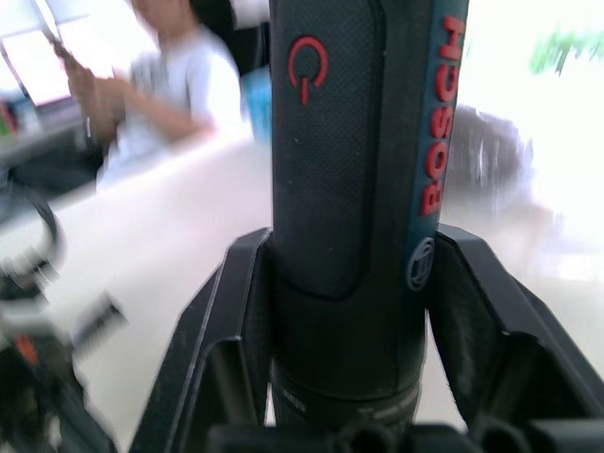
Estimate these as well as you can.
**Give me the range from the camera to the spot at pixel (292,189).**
7.1 centimeters

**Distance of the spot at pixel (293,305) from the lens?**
7.6 centimeters

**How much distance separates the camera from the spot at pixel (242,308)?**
6.2 centimeters

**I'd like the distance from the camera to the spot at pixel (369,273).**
6.8 centimeters

